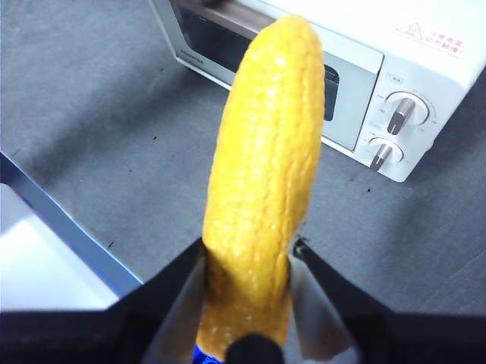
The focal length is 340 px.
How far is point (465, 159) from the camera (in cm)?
43.1
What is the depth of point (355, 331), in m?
0.07
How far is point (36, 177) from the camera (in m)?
0.49
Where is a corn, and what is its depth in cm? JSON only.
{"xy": [266, 174], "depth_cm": 10.8}
